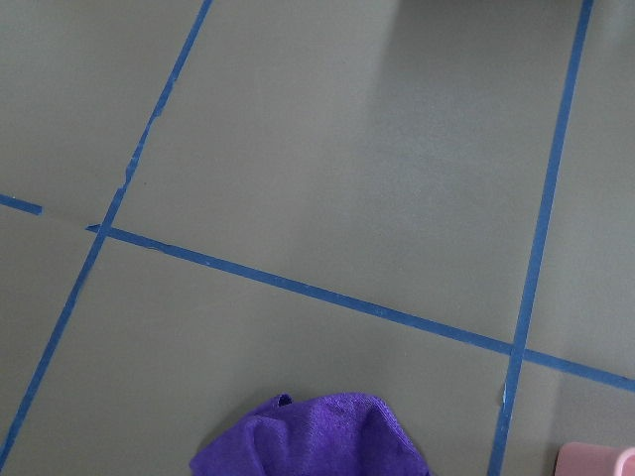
Taking depth into account, pixel (522, 345) and pixel (177, 448) are 310 millimeters apart.
The picture puts pixel (522, 345) at a depth of 395 millimeters.
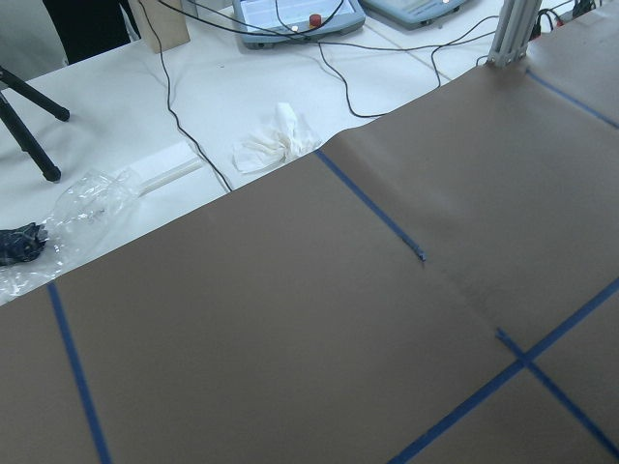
Taking depth into account, pixel (116, 255) and pixel (335, 180) are 307 millimeters apart.
The picture puts pixel (376, 449) at a depth of 423 millimeters.
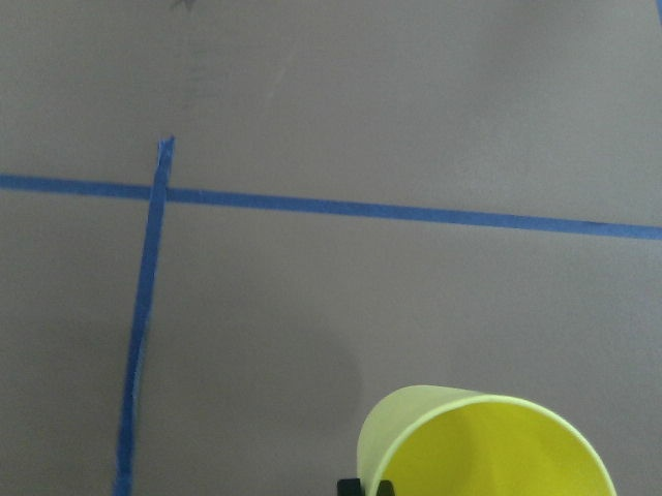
Taking depth into account, pixel (483, 389) and pixel (28, 452) are 261 millimeters apart.
The picture puts pixel (254, 169) at a depth of 322 millimeters.
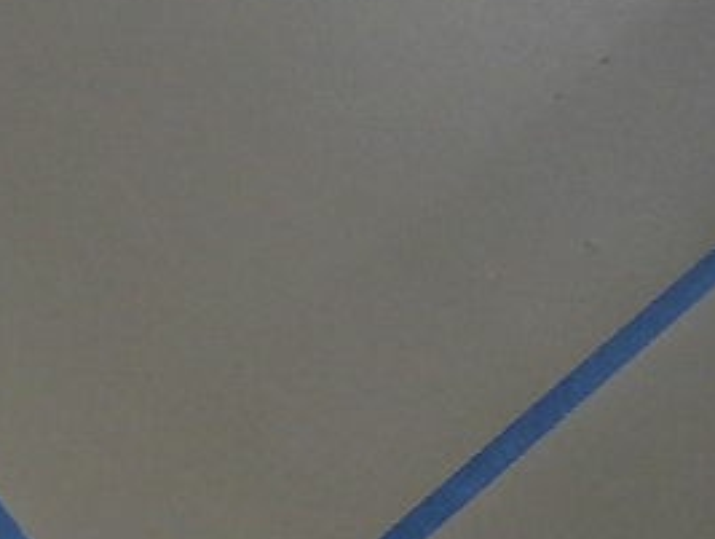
Taking depth into account, pixel (135, 202) and pixel (70, 309) are 45 millimeters apart.
The picture puts pixel (539, 138) at a depth of 431 millimeters.
